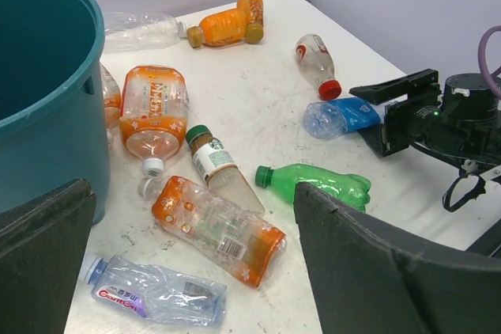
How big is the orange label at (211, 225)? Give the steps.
Real span ≈ 16.8 cm
Edge pixels: (160, 193), (274, 264)
Apparent span = √((274 - 160)² + (264 - 193)²) = 134 px
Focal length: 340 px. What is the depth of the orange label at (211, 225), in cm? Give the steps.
Depth = focal length · real span / apparent span = 340 · 16.8 / 134 = 42.6 cm
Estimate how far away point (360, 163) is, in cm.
57.4
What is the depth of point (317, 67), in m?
0.671
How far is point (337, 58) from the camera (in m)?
0.750
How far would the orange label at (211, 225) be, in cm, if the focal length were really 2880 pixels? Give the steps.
Depth = focal length · real span / apparent span = 2880 · 16.8 / 134 = 361.1 cm
